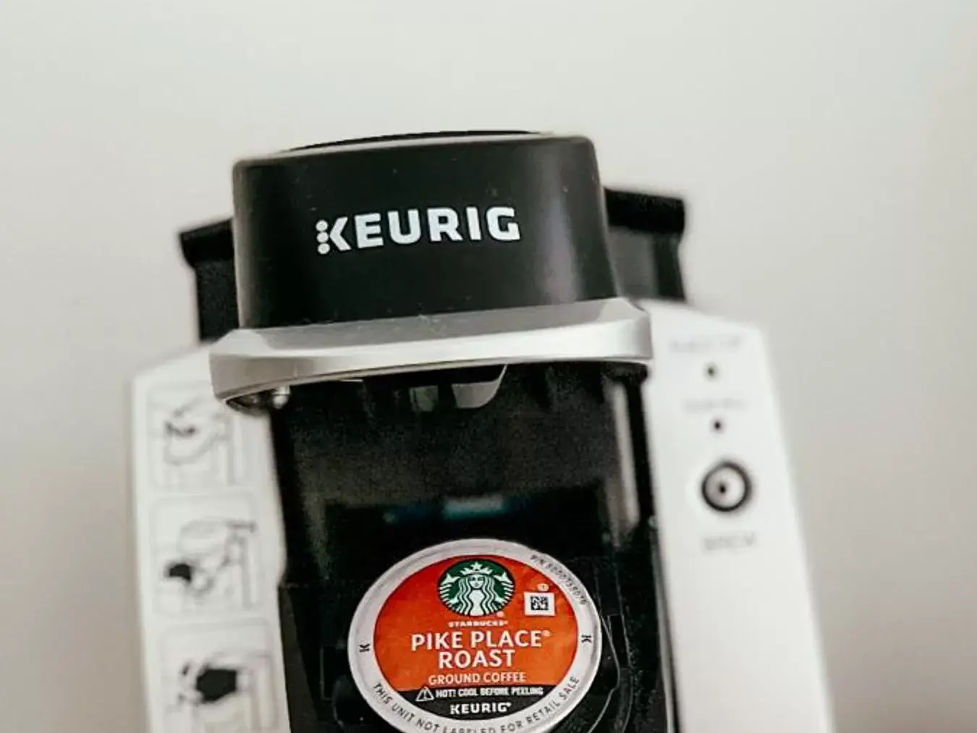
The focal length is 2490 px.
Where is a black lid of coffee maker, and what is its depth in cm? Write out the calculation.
Pixel: (420, 226)
Endpoints: (237, 239), (602, 218)
Size in the image = √((602 − 237)² + (239 − 218)²) = 366 px
Physical size ≈ 6.8 cm
Depth = focal length × physical size ÷ size in the image = 2490 × 6.8 ÷ 366 = 46.3 cm
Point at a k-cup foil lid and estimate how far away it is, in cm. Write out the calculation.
Pixel: (474, 645)
Endpoints: (350, 658), (598, 634)
Size in the image = √((598 − 350)² + (658 − 634)²) = 249 px
Physical size ≈ 4.7 cm
Depth = focal length × physical size ÷ size in the image = 2490 × 4.7 ÷ 249 = 47.0 cm
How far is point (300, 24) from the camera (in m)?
0.638
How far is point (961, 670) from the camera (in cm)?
76.6
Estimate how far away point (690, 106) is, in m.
0.670
